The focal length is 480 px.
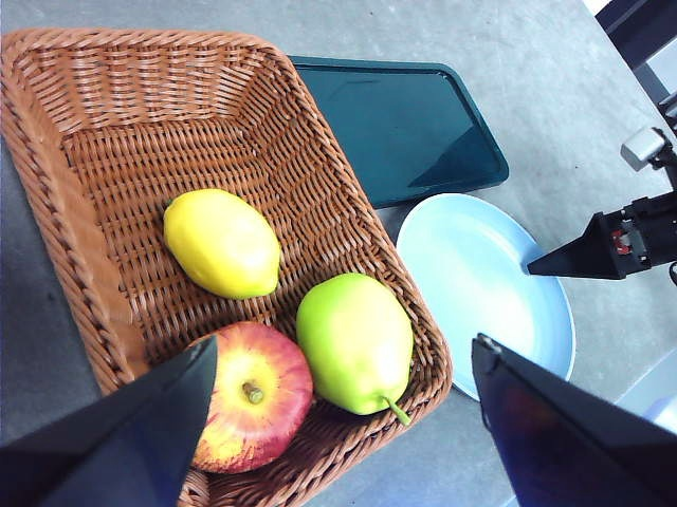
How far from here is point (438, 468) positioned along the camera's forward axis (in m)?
0.054

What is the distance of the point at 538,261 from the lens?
460 millimetres

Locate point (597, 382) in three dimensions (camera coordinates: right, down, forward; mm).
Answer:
(244, 126, 471)

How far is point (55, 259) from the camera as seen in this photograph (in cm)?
22.9

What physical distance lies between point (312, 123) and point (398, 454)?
0.304 meters

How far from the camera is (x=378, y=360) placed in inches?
10.11

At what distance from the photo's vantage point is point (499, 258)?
1.566 ft

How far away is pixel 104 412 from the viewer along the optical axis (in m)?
0.075

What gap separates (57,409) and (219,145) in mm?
207

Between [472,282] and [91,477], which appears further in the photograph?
[472,282]

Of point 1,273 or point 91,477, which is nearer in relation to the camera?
point 91,477

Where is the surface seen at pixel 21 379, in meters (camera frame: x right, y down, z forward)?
(-0.171, 0.066, 0.254)

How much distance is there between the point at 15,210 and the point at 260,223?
14.5cm

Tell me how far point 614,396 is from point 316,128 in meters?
0.389

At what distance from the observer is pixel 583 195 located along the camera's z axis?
611 millimetres

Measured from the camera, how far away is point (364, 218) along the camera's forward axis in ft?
1.081

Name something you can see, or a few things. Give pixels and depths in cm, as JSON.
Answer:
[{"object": "lemon", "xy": [223, 243], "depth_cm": 27.3}, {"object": "green apple", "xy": [354, 338], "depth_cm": 26.2}, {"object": "wicker basket", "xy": [86, 275], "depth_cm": 22.9}, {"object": "black tray", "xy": [402, 127], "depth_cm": 48.9}, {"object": "red apple", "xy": [255, 392], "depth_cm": 23.5}]

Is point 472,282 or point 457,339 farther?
point 472,282
